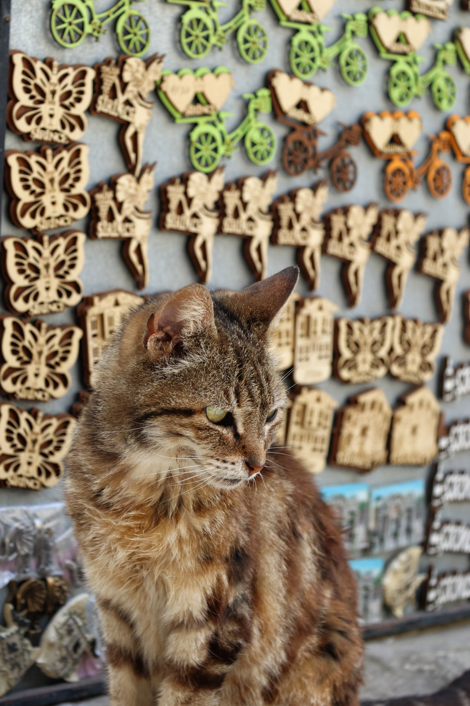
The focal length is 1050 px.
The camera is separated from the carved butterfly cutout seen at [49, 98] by sixty-four centimetres.
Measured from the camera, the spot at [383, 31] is seventy-eight centimetres away.
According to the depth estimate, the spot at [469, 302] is eighty-eight centimetres from the camera.
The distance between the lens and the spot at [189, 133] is seventy-one centimetres.
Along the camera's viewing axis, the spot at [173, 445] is fifty-three centimetres out.
